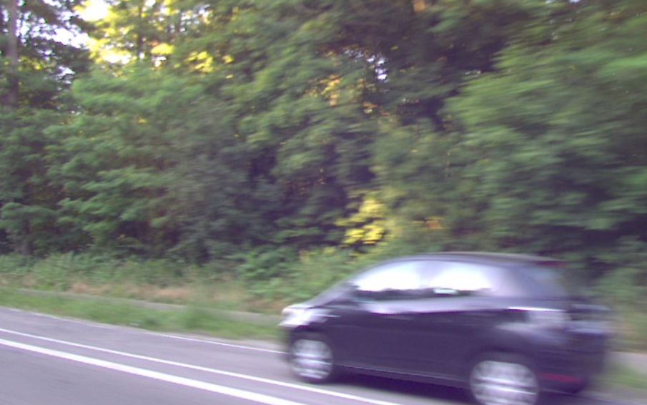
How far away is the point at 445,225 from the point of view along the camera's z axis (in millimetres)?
16591

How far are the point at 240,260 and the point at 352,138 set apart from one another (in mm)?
4946

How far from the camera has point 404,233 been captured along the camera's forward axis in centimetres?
1686

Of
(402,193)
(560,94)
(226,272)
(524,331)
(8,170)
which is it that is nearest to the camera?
(524,331)

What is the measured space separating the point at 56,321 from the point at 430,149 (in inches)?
367

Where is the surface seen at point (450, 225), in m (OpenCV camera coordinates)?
(3.00, 0.51, 16.59)

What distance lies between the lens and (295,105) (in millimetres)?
19314

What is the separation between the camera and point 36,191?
1398 inches

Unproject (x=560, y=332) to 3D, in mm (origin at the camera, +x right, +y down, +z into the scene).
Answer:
(2113, 1120, 6139)

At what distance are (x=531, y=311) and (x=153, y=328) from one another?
402 inches

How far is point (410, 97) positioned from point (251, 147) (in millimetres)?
4312

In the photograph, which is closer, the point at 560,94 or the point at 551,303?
the point at 551,303

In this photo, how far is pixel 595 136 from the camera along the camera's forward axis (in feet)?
41.3

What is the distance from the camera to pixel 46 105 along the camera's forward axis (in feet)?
111

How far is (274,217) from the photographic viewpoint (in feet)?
76.6

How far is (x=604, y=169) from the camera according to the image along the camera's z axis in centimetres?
1244

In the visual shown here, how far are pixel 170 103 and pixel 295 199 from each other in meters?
4.24

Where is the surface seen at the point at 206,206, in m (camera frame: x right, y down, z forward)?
(-3.23, 0.12, 20.55)

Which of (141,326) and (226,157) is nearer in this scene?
(141,326)

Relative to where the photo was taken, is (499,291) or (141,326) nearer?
(499,291)

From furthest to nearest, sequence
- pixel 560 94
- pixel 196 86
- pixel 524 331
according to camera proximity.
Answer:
1. pixel 196 86
2. pixel 560 94
3. pixel 524 331

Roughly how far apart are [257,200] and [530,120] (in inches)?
415

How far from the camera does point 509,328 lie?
6255mm
